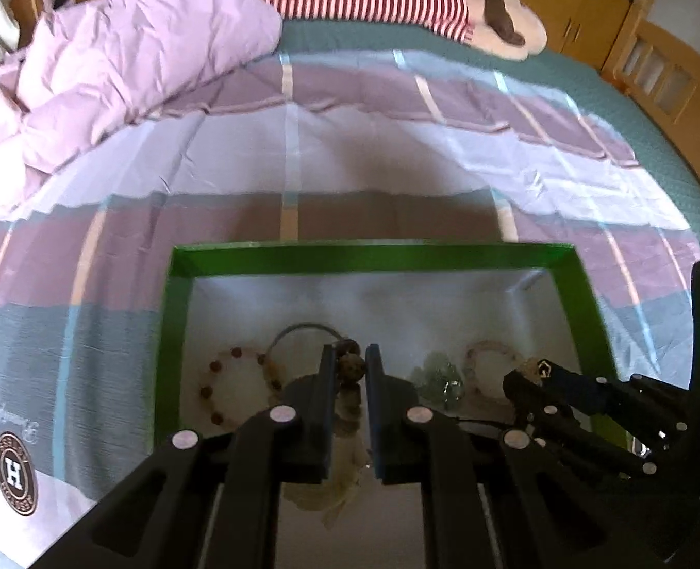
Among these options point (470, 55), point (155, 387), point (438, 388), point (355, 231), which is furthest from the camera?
point (470, 55)

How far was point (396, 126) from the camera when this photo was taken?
34.3cm

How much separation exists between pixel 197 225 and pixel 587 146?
2.046 ft

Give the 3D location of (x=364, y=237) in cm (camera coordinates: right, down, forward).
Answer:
(1.2, -3.9, 26.3)

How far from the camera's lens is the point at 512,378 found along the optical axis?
162 millimetres

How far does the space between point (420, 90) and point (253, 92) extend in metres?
0.243

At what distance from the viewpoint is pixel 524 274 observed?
224 mm

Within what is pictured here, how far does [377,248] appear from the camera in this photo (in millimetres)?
177

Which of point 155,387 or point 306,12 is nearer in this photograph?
point 155,387

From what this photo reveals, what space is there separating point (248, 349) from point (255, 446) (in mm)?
149

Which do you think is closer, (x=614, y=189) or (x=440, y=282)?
(x=440, y=282)

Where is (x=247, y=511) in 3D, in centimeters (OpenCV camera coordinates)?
(-2.0, 4.4, 4.7)

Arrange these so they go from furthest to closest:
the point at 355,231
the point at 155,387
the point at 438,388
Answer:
the point at 355,231 → the point at 438,388 → the point at 155,387

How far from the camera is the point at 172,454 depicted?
2.37 inches

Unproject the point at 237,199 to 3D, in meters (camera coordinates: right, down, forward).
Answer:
(-0.103, -0.078, 0.270)

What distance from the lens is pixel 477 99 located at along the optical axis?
0.408 m

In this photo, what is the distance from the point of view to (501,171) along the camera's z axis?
330mm

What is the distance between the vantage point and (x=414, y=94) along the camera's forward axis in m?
0.392

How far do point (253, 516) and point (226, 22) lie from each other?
1.707ft

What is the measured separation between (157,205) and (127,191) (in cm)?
5.3

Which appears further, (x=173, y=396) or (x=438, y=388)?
(x=438, y=388)

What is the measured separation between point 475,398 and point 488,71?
1.873 feet

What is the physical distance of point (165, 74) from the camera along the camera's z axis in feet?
0.964
